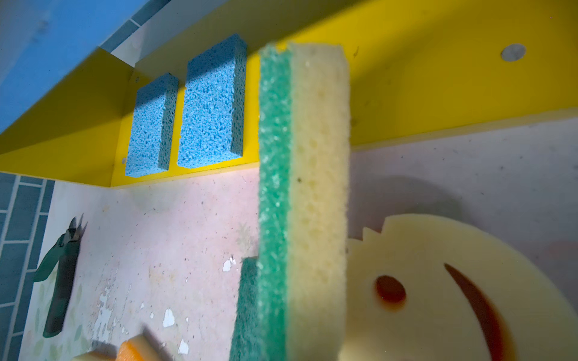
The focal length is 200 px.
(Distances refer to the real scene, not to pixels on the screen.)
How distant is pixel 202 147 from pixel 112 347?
0.933ft

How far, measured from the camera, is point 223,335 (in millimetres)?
84

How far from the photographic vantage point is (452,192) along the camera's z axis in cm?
12.5

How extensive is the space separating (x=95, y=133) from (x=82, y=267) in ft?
0.70

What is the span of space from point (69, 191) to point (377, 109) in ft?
1.98

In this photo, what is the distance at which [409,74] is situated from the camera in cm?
13.7

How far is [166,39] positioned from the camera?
1.084 ft

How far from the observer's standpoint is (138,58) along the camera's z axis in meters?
0.37

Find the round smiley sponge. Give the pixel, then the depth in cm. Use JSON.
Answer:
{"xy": [438, 297], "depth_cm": 9.1}

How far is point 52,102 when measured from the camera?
266 mm

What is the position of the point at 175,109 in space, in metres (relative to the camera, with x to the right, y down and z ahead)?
(-0.152, -0.095, 0.262)

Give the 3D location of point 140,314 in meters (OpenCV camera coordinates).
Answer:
(-0.189, 0.145, 0.250)

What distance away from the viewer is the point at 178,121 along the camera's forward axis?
0.26 meters

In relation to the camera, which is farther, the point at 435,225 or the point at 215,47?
the point at 215,47

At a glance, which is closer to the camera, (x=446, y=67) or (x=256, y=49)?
(x=446, y=67)

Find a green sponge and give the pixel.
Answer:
(304, 187)

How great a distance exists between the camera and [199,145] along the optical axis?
0.20 meters

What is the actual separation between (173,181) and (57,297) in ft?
0.99

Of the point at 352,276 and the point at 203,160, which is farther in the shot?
the point at 203,160
